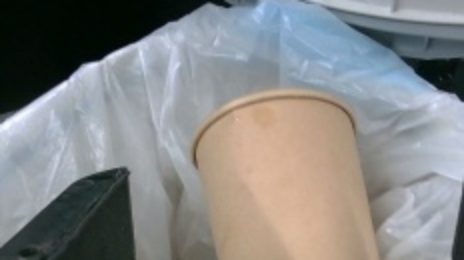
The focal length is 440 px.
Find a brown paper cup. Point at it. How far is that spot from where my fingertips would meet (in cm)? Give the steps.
Where the fingertips would meet: at (291, 189), depth ≈ 11.2 cm
Brown paper cup: at (275, 145), depth ≈ 14.6 cm
Forward = object depth - fingertip depth = 14.6 - 11.2 = 3.4 cm
Right of the fingertips ≈ -0.3 cm
Down from the fingertips ≈ -1.3 cm
Distance = √(forward² + right² + down²) = √(3.4² + (-0.3)² + (-1.3)²) = 3.7 cm
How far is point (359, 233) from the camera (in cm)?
14.0
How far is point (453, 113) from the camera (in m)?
0.17
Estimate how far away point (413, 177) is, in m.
0.17
